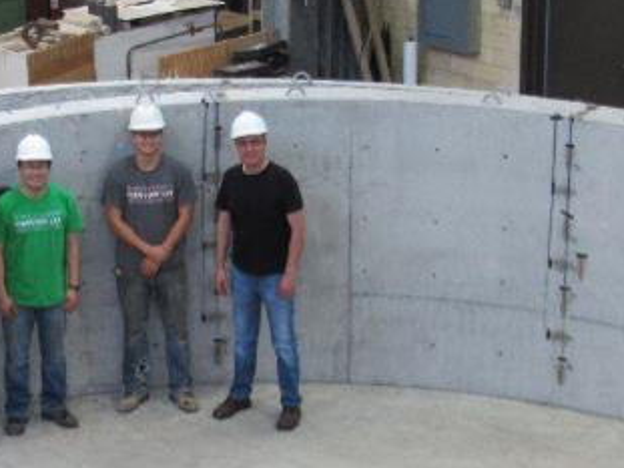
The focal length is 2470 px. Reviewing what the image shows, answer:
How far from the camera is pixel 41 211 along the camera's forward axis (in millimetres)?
12875

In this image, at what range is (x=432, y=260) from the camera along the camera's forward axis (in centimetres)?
1375

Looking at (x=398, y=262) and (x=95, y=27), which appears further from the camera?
(x=95, y=27)

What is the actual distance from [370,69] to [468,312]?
5475 mm

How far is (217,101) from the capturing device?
44.3ft

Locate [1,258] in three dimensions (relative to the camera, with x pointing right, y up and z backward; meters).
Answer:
(-1.63, -0.13, -12.92)

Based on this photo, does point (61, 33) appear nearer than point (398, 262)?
No

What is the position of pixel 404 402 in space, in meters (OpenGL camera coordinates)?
(0.51, -0.94, -13.75)

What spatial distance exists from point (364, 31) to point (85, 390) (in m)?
5.85

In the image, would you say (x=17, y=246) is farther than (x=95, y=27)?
No

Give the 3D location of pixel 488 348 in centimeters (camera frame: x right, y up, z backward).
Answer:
(98, -64, -1375)

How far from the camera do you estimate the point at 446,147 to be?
1353 cm

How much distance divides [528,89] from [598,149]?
17.0 ft

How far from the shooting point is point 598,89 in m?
17.9

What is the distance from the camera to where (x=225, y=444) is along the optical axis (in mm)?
13198

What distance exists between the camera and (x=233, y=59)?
17993 mm

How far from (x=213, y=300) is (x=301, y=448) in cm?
120

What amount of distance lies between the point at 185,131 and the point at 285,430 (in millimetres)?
1727

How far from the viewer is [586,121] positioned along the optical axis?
13131mm

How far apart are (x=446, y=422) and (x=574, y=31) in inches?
203

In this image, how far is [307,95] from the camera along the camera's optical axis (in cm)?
1357
